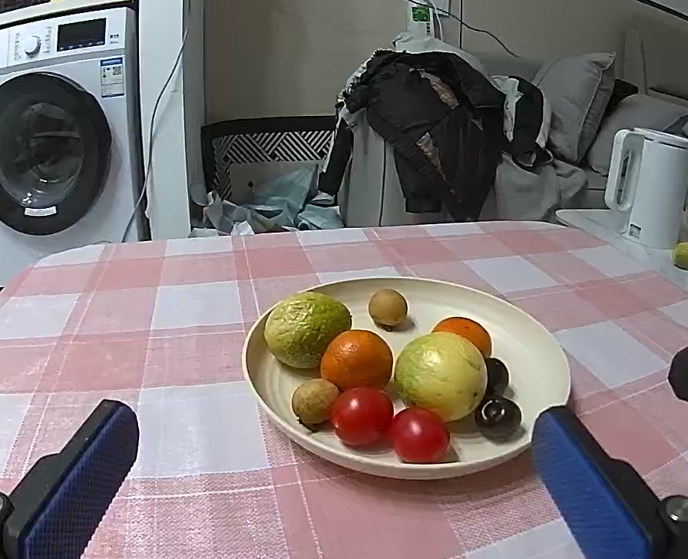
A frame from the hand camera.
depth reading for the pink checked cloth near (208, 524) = 0.22m.
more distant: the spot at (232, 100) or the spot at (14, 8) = The spot at (232, 100).
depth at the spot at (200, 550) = 0.20m.
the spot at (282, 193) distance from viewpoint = 2.06m.
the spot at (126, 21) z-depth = 1.24m.
